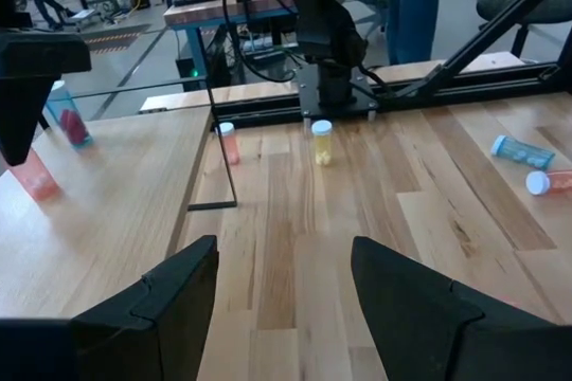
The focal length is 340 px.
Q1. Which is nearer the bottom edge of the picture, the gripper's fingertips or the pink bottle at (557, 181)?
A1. The gripper's fingertips are nearer the bottom of the picture than the pink bottle at (557, 181).

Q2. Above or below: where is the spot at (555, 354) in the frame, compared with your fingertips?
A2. In the frame, the spot at (555, 354) is below the fingertips.

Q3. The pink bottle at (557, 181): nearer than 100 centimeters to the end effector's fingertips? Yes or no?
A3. yes

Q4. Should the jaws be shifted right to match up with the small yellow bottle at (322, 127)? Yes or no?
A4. yes

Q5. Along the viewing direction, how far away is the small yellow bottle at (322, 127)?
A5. Estimated at 46.3 centimeters.

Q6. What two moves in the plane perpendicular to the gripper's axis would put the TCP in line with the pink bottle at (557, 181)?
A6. It's 32.9 centimeters to the right and 6.4 centimeters down in the gripper's frame.

